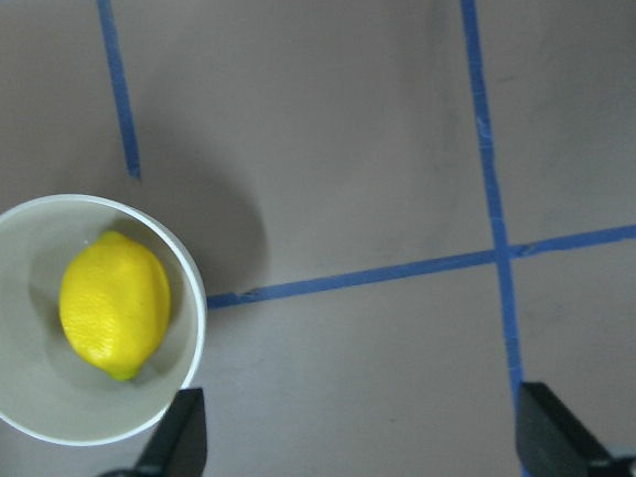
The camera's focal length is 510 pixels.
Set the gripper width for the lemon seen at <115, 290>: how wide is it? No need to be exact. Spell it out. Seven centimetres.
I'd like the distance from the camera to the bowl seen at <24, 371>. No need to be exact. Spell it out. Thirty-three centimetres.
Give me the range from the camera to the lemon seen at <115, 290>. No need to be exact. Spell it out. Thirty-one centimetres.
